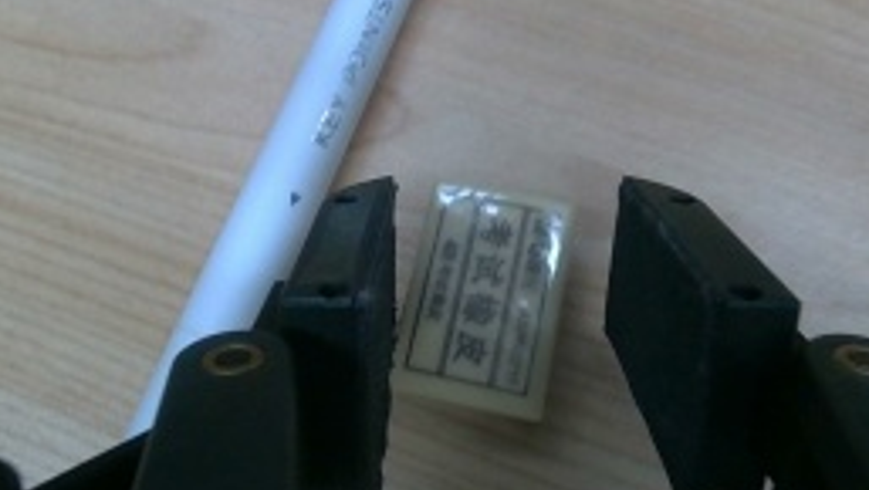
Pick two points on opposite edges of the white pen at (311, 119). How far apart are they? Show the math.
True span: about 1.2 cm
Opposite edges: (282, 106), (350, 138)
Span in pixels = sqrt((350 - 282)^2 + (138 - 106)^2) = 75 px
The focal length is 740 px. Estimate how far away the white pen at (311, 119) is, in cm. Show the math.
Depth = focal length * true span / span in pixels = 740 * 1.2 / 75 = 11.8 cm
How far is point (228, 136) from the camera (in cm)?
12.9
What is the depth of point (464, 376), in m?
0.103
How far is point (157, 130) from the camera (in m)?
0.130
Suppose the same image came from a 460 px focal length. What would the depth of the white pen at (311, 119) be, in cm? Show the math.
Depth = focal length * true span / span in pixels = 460 * 1.2 / 75 = 7.4 cm
